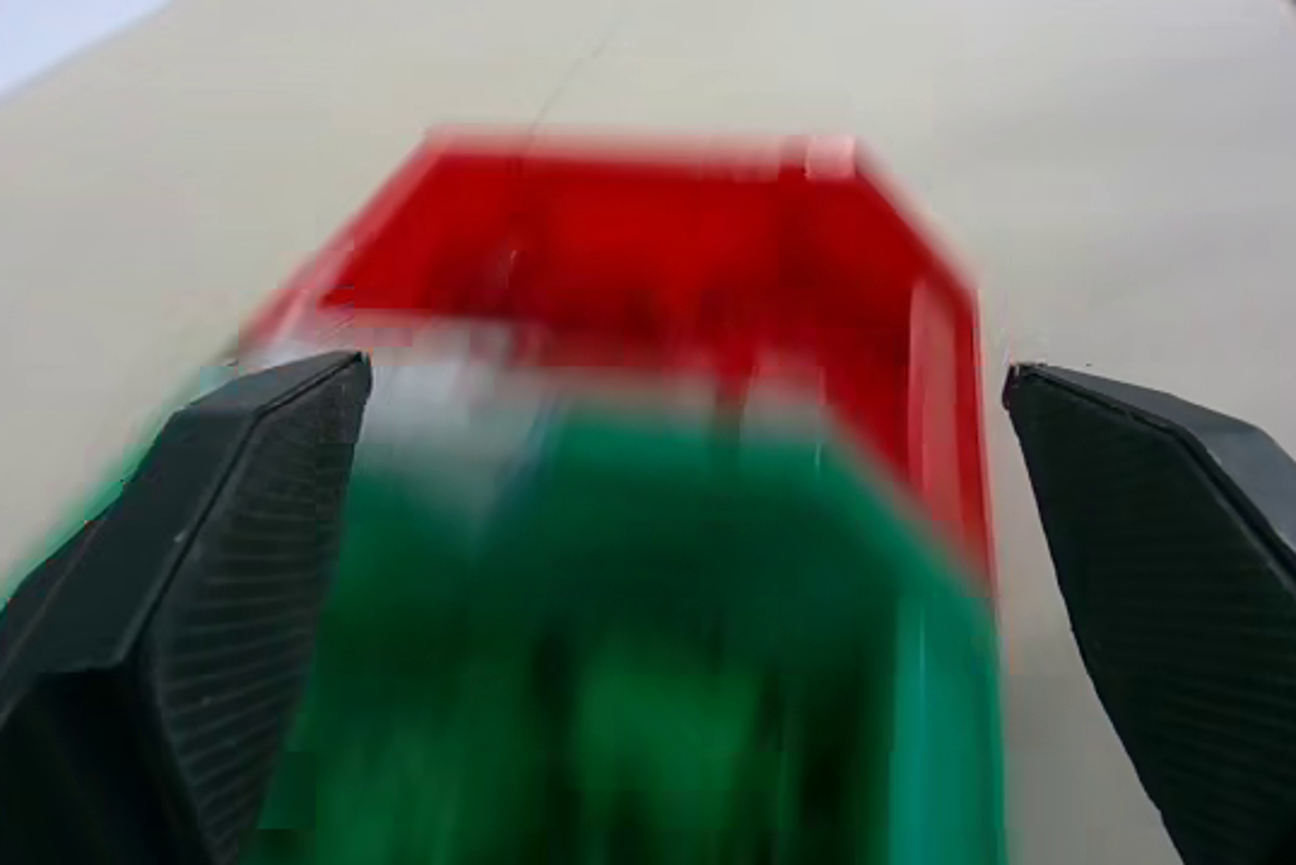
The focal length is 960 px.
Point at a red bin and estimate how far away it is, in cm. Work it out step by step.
Pixel: (673, 266)
Endpoints: (372, 197), (979, 381)
Apparent span = sqrt((979 - 372)^2 + (381 - 197)^2) = 634 px
Actual span ≈ 19.4 cm
Depth = focal length * actual span / apparent span = 960 * 19.4 / 634 = 29.4 cm
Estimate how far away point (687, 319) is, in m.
0.310
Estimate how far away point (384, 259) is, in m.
0.293
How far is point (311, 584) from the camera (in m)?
0.085
